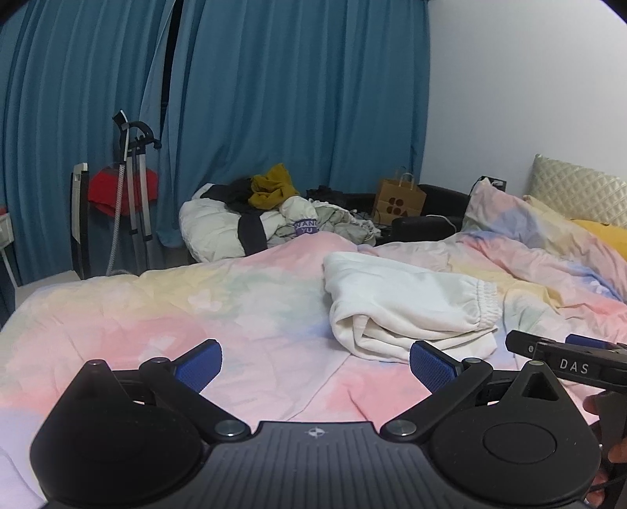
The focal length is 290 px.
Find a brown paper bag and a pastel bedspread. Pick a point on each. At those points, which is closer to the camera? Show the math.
Brown paper bag: pixel (398, 200), depth: about 181.3 cm
Pastel bedspread: pixel (195, 312), depth: about 57.3 cm
Compare the depths: 57.3 < 181.3
Closer to the camera: pastel bedspread
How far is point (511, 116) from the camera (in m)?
1.290
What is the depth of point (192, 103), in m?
1.317
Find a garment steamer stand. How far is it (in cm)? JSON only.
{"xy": [132, 188], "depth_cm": 125.6}
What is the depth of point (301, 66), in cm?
147.5
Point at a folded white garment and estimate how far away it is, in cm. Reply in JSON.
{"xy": [406, 304], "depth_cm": 49.8}
